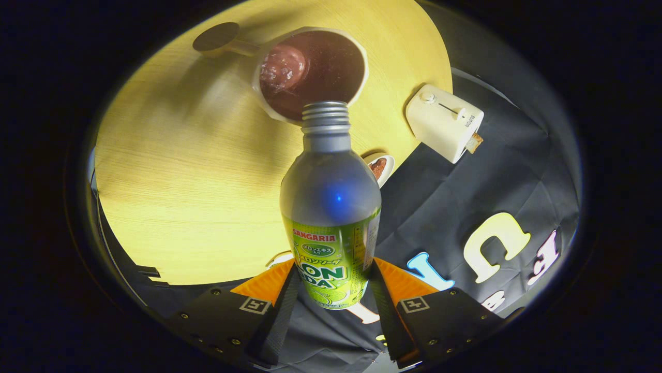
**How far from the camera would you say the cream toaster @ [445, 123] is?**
Somewhere near 28.7 centimetres.

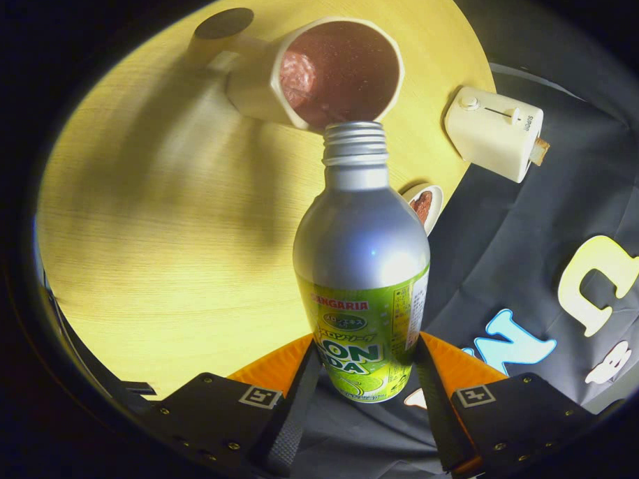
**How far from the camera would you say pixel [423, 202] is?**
Somewhere near 45.0 centimetres.

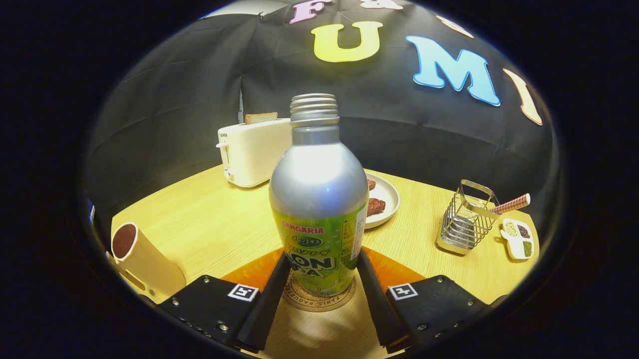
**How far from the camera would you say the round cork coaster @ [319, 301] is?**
Somewhere near 13.1 centimetres.

